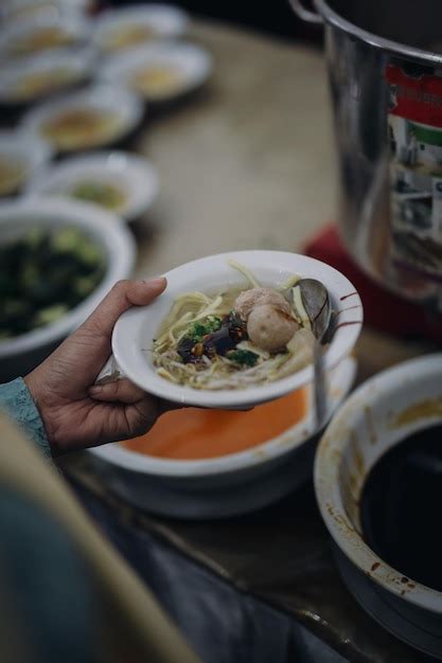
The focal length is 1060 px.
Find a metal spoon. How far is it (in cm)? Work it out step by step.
Pixel: (321, 335)
Edges: (315, 279), (321, 426)
Span in the image = sqrt((321 - 315)^2 + (426 - 279)^2) = 147 px
Actual span: about 10.8 cm
Depth = focal length * actual span / span in the image = 1060 * 10.8 / 147 = 77.9 cm
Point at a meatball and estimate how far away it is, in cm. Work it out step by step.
Pixel: (260, 301)
Edges: (234, 303), (285, 300)
Span in the image = sqrt((285 - 234)^2 + (303 - 300)^2) = 51 px
Actual span: about 3.8 cm
Depth = focal length * actual span / span in the image = 1060 * 3.8 / 51 = 79.0 cm
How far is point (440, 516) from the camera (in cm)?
94.5
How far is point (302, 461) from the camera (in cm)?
104.2
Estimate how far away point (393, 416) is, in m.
1.013
